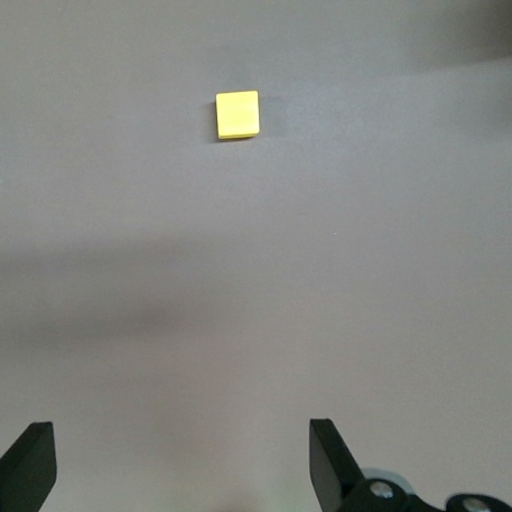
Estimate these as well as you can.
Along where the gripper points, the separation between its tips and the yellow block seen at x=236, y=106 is 37.1 centimetres.
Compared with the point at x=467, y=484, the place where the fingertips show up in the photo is higher.
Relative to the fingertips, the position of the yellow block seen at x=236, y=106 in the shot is higher.
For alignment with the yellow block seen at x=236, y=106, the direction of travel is right.
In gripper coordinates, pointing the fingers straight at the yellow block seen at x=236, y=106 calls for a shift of 4.5 centimetres to the right and 21.1 centimetres up.
